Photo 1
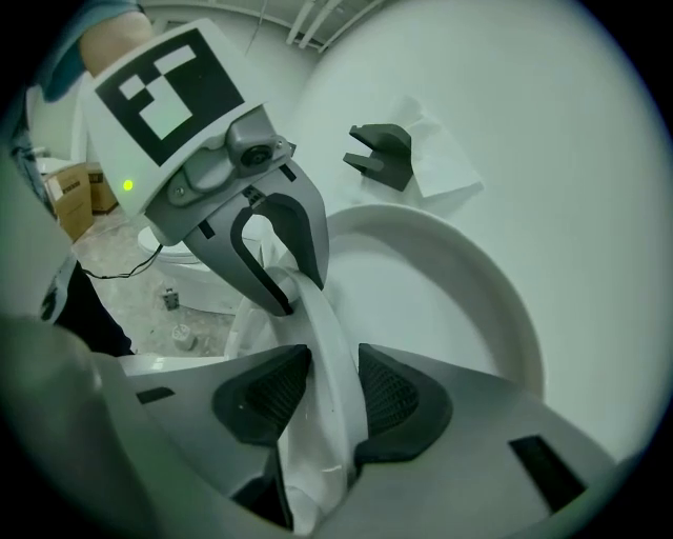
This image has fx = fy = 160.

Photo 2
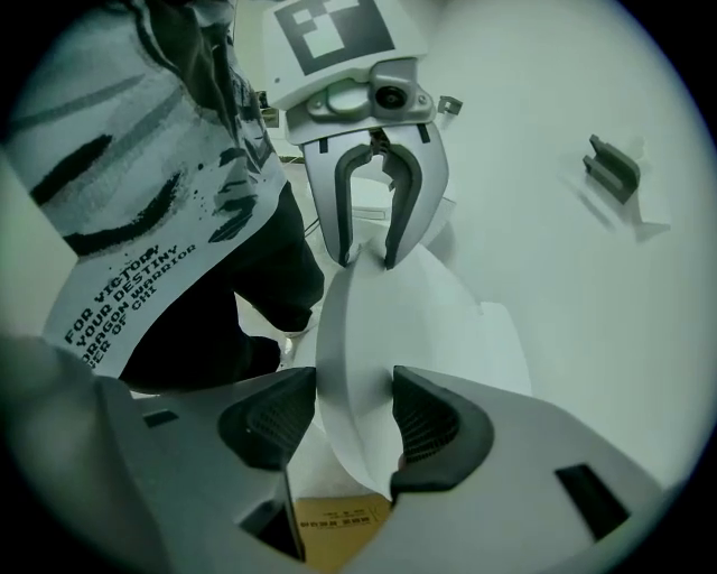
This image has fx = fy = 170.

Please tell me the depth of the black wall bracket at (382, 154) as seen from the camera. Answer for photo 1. That's 348 mm.
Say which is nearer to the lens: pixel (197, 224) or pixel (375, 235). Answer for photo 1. The nearer one is pixel (197, 224).
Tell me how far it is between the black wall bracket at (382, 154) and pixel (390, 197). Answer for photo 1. Straight line: 133 mm.
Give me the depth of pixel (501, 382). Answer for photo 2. It's roughly 333 mm from the lens.
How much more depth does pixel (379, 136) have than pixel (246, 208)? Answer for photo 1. Pixel (379, 136) is 163 mm farther back.
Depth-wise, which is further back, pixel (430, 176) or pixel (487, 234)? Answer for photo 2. Pixel (487, 234) is further.
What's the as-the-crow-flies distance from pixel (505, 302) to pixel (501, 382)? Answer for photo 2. My estimate is 359 mm.
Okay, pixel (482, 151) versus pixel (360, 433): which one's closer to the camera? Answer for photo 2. I'd say pixel (360, 433).
